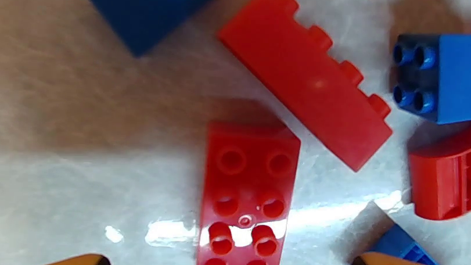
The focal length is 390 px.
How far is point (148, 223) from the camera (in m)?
0.15
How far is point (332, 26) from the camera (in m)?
0.15
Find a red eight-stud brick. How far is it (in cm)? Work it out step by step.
Position in the image: (243, 206)
Edge pixels: (201, 202), (290, 210)
Apparent span = √((290 - 201)² + (210 - 202)²) = 89 px
True span ≈ 3.1 cm
Depth = focal length × true span / apparent span = 390 × 3.1 / 89 = 13.6 cm
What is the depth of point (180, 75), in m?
0.14
